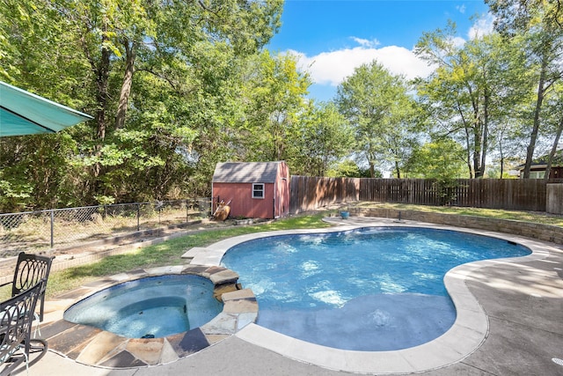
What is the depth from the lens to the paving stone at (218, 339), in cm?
284.0
